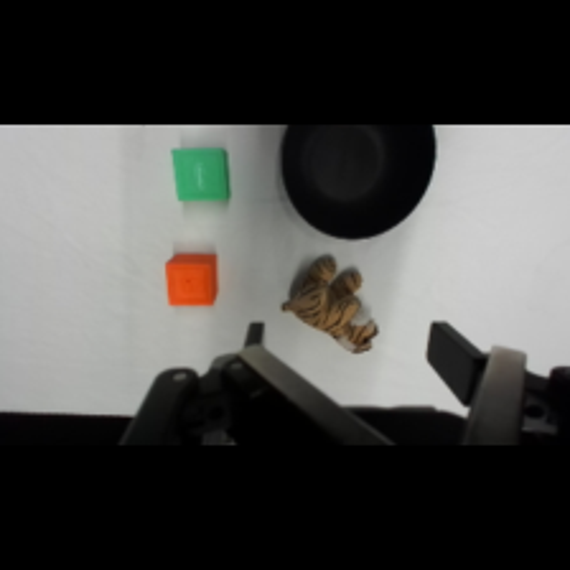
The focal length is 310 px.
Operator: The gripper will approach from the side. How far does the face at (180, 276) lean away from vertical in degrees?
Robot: 87 degrees.
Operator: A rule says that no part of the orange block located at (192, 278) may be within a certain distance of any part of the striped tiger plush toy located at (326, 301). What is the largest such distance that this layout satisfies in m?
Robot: 0.089 m.
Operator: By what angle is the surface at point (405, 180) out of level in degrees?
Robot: 63 degrees.
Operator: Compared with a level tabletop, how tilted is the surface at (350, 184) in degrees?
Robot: 1 degree.
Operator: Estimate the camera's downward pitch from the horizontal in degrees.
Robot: 72 degrees.
